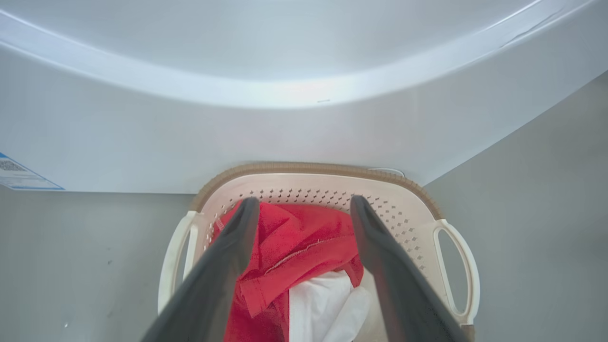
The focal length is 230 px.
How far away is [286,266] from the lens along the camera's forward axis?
25.3cm

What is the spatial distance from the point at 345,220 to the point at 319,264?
73 mm

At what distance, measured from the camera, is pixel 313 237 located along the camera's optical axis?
29.0 centimetres

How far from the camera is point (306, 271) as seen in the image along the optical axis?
259 mm

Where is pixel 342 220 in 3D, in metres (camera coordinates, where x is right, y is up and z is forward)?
(0.053, -0.055, 0.315)

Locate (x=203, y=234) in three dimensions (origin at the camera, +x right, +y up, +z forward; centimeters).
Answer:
(-9.6, -5.3, 21.9)

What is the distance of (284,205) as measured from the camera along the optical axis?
30.6cm

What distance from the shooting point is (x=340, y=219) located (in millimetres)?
314

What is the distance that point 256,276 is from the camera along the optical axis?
24.6 centimetres

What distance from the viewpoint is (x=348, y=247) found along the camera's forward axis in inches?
11.30

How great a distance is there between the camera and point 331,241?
0.944ft

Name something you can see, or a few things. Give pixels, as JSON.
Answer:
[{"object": "white washing machine", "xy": [304, 128]}, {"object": "cream basket", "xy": [418, 209]}, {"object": "blue sticker", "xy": [18, 175]}]
